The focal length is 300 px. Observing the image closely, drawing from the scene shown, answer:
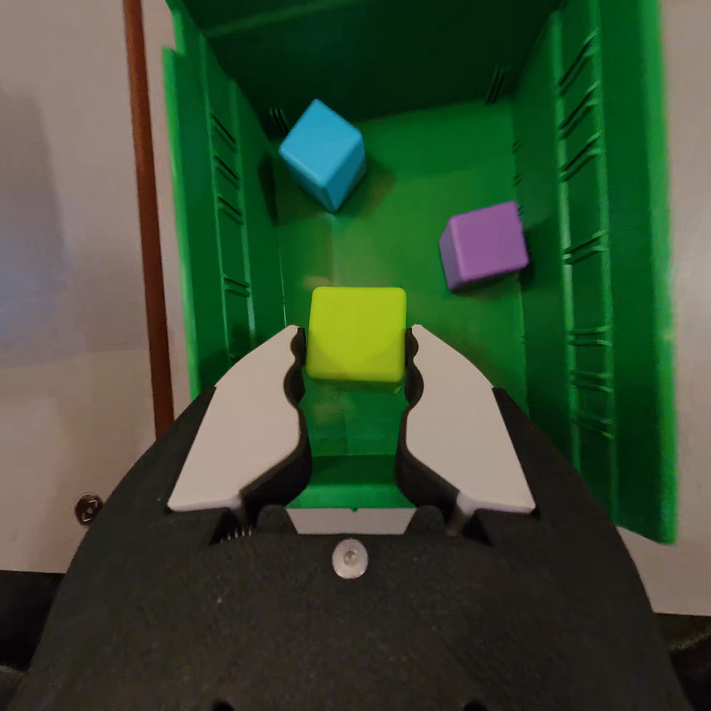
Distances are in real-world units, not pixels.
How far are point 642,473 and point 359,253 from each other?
8.23 inches

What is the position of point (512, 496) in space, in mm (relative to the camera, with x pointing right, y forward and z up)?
(33, 63, -30)

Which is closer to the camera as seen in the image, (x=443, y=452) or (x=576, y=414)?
(x=443, y=452)

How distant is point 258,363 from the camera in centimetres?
10.3

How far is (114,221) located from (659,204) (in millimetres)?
378

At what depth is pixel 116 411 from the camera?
27.8 centimetres

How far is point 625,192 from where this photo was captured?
0.433 feet

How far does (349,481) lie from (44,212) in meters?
0.371

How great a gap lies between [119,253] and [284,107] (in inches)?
7.61

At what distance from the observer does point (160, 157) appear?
10.26 inches

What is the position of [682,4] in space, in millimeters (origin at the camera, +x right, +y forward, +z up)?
(221, 201, 237)

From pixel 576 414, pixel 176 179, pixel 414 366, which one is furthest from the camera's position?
pixel 576 414

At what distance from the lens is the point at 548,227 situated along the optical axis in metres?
0.182

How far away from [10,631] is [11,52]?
583mm

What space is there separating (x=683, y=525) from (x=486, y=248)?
0.245 m

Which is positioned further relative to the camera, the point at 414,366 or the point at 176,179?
the point at 176,179

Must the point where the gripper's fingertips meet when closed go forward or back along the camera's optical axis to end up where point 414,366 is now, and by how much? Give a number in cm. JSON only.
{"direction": "back", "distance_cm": 4.2}

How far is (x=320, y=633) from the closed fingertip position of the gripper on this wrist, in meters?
0.113

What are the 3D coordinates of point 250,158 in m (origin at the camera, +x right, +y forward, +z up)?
(-0.073, 0.207, 0.137)

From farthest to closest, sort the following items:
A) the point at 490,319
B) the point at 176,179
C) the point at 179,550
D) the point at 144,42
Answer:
the point at 144,42 → the point at 490,319 → the point at 176,179 → the point at 179,550

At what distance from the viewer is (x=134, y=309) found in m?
0.272

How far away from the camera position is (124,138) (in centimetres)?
26.6

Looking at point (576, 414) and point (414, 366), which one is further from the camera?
point (576, 414)

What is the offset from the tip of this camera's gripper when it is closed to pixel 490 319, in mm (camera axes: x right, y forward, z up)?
(103, 80, 17)

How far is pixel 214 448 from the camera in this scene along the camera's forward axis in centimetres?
7.3

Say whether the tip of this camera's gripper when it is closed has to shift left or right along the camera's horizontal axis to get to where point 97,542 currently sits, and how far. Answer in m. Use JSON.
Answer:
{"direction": "left", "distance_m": 0.046}

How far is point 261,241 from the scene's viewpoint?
0.215 metres
